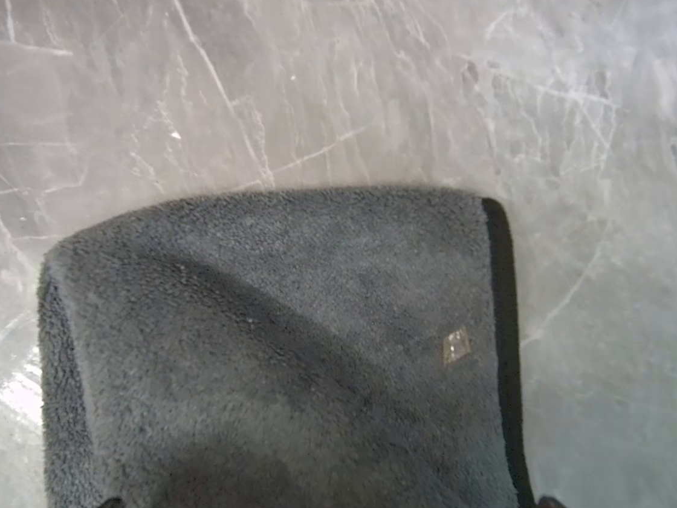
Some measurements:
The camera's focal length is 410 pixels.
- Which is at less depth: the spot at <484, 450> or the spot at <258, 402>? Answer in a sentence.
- The nearer one is the spot at <258, 402>.
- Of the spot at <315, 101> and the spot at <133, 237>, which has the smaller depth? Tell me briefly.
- Going with the spot at <133, 237>.
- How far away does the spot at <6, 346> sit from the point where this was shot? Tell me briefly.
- 136 mm from the camera.
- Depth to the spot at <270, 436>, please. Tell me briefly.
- Roughly 119 mm from the viewpoint.
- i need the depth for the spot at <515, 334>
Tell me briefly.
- Depth: 150 mm.
